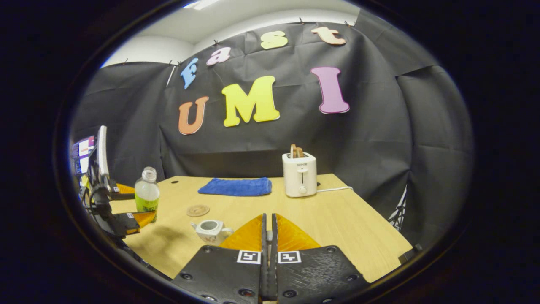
Query: Is the white toaster small enough across to fit a 20 cm opening?
Result: yes
